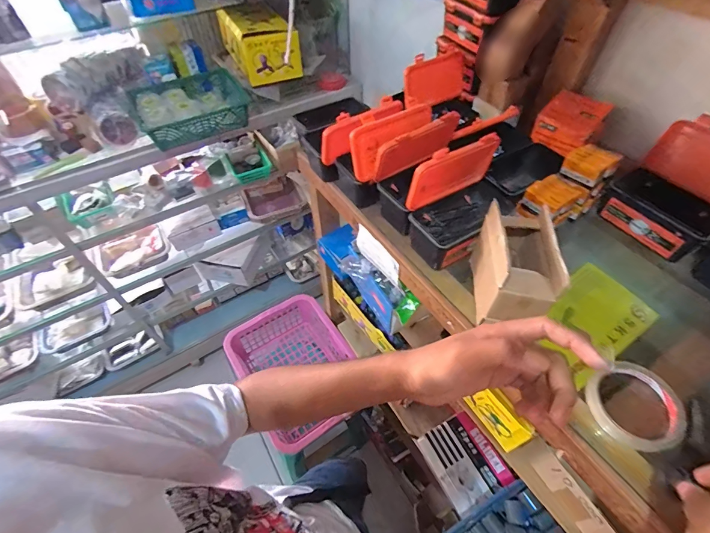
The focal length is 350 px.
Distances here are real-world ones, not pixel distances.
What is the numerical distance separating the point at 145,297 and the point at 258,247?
0.468 m

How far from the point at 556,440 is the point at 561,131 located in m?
0.462

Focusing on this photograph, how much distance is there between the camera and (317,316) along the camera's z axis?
1260mm

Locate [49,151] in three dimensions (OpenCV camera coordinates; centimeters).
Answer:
(-79.0, -29.8, 91.8)

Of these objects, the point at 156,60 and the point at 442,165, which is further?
the point at 156,60

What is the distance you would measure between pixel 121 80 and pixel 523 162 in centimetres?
102.5

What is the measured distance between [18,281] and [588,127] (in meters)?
1.639

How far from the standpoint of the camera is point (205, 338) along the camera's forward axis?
1618mm

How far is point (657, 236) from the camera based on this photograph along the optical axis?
1.697 feet

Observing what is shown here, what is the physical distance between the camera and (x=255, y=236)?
1435mm

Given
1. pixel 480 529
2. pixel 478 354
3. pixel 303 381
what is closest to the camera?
pixel 478 354

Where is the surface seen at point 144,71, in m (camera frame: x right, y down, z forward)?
(-0.598, -0.554, 1.008)

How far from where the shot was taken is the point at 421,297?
1.690ft

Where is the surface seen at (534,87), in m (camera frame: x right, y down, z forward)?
(0.317, -0.315, 0.626)

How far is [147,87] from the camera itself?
3.383ft

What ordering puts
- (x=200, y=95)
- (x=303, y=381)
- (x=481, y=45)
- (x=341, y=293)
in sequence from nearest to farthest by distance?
1. (x=303, y=381)
2. (x=481, y=45)
3. (x=341, y=293)
4. (x=200, y=95)

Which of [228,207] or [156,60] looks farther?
[228,207]

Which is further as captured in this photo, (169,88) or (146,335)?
(146,335)

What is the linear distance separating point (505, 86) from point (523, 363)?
0.567 metres

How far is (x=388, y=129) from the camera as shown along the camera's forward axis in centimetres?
51.9

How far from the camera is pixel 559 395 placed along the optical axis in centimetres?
26.7

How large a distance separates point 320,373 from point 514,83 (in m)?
0.598

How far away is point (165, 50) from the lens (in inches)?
40.90
